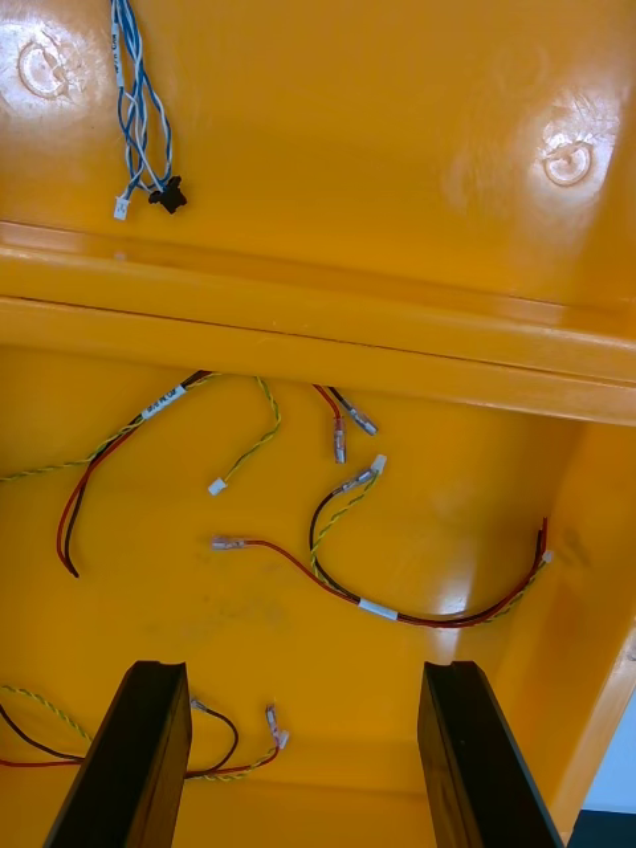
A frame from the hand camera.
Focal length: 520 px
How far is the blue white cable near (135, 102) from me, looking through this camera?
0.196 m.
